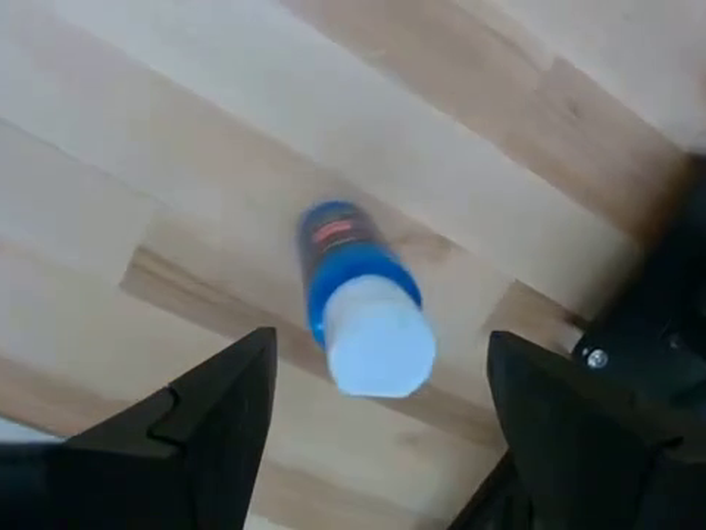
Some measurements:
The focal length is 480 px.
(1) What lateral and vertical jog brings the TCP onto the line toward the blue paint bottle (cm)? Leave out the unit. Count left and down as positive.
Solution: (+0.5, -0.6)
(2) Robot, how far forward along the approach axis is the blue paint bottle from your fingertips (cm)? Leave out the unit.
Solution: 1.4
